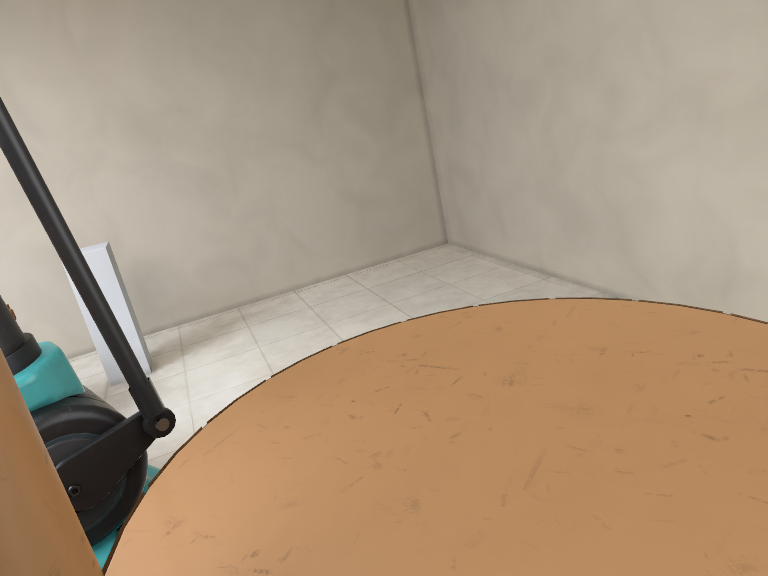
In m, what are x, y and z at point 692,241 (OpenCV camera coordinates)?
(1.308, -0.197, 2.362)

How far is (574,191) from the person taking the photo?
2955mm

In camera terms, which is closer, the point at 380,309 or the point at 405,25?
the point at 380,309

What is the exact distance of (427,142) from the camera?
4.29 metres

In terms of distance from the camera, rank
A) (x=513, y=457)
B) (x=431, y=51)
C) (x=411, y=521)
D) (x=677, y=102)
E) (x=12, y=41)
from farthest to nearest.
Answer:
(x=431, y=51), (x=12, y=41), (x=677, y=102), (x=513, y=457), (x=411, y=521)

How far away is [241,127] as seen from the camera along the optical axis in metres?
3.76

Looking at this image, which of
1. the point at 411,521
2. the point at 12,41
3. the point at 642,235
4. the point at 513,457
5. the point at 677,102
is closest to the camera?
the point at 411,521

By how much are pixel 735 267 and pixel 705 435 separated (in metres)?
2.35

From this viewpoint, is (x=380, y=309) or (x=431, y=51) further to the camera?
(x=431, y=51)

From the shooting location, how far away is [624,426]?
0.823 ft

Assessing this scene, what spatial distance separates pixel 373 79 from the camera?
4.03 meters

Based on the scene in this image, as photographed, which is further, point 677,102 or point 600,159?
point 600,159

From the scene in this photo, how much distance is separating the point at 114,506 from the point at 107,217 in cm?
353.7

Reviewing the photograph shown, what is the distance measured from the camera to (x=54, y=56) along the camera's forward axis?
10.792 ft

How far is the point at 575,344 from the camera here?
0.33 metres

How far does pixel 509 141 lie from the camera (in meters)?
3.36

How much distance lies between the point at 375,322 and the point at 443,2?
2.11m

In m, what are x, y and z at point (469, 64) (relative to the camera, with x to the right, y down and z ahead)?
(0.539, -1.408, 3.510)

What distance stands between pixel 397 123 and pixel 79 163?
2162 millimetres

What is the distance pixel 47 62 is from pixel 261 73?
125.1 centimetres

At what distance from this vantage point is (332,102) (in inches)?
155.62

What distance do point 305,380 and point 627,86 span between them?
253.8cm

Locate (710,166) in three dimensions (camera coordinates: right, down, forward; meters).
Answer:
(1.279, -0.476, 2.182)
